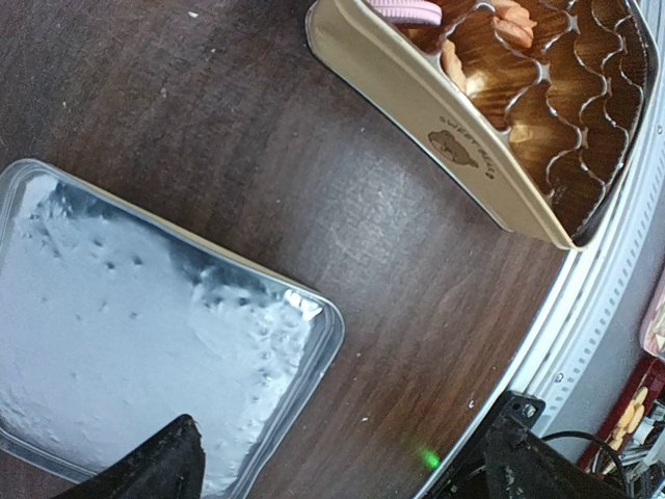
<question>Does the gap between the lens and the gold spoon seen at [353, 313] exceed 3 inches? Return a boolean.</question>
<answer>Not in the image</answer>
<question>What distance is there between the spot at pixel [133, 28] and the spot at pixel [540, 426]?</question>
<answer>17.4 inches</answer>
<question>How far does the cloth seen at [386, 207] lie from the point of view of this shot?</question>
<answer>Not in frame</answer>
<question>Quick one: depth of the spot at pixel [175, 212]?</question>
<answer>5.7 inches</answer>
